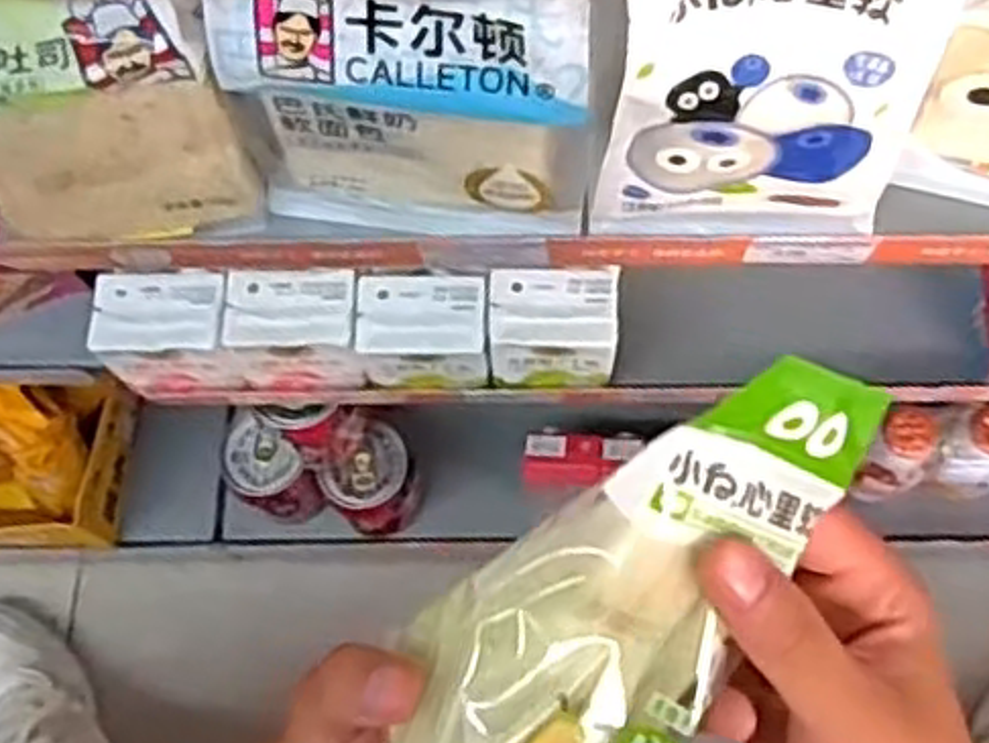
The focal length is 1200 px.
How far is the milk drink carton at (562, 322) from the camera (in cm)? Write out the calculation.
Endpoints: (487, 329), (619, 329)
Physical size: about 7.0 cm
Size in pixels = 619 - 487 = 132 px
Distance = focal length * physical size / size in pixels = 1200 * 7.0 / 132 = 63.6 cm
